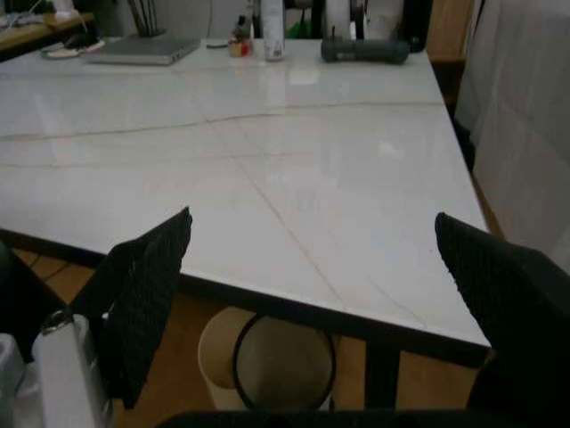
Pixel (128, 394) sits 0.076 m from the camera.
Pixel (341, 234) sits 0.325 m from the camera.
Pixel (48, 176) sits 0.448 m from the camera.
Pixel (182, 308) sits 1.290 m from the camera.
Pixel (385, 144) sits 0.450 m from the camera.
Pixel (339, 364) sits 1.084 m from the camera.
